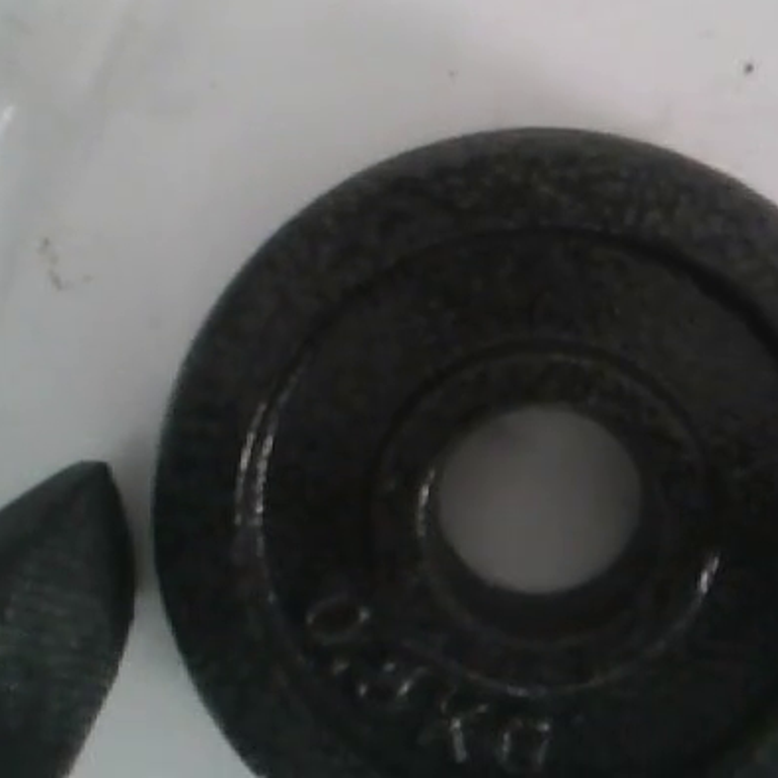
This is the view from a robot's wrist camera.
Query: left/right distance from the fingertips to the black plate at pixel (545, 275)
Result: 0.003 metres to the right
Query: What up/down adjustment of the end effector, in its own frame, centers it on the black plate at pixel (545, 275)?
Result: 0.031 metres up
